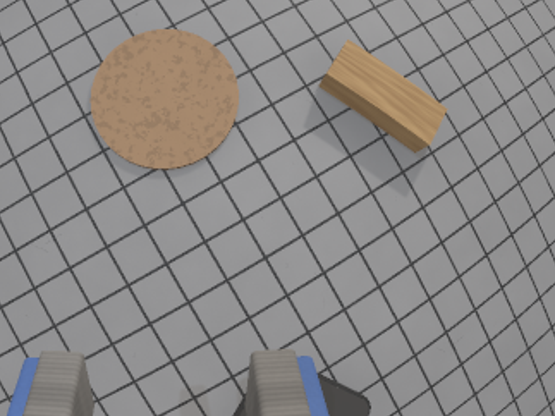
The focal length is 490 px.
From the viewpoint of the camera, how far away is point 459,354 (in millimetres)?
285

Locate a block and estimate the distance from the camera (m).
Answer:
(384, 97), 0.272 m

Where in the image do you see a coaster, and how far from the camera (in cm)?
[164, 98], 26.8 cm

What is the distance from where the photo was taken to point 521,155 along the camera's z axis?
12.10 inches

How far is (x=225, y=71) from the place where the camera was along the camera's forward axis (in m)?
0.276

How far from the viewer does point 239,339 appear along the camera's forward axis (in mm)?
265

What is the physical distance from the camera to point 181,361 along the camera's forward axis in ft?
0.846

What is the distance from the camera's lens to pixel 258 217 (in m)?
0.274

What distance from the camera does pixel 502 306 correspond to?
0.293 meters
